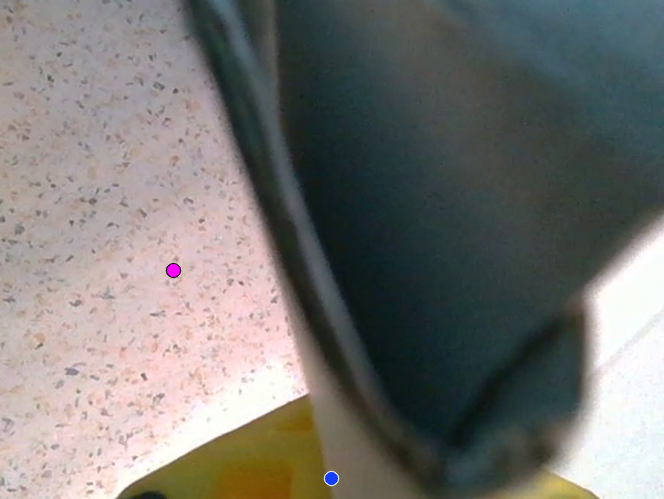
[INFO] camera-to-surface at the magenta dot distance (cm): 26.3
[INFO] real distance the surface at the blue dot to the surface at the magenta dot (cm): 20.7
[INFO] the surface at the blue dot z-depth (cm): 6.9
